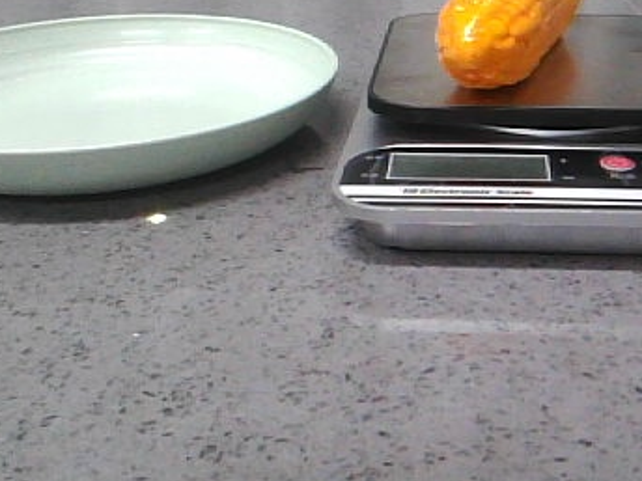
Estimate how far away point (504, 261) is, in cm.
29.2
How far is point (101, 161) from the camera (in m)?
0.306
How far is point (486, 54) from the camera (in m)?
0.307
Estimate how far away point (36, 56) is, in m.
0.462
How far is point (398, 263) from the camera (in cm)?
29.6
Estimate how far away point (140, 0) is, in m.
0.776
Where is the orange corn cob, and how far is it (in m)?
(506, 13), 0.317 m
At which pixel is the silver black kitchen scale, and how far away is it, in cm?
(437, 164), 32.2 cm
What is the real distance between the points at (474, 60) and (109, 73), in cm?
24.5
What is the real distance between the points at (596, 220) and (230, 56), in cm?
26.4
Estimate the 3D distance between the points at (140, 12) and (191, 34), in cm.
33.3
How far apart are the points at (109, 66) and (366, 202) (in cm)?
24.5
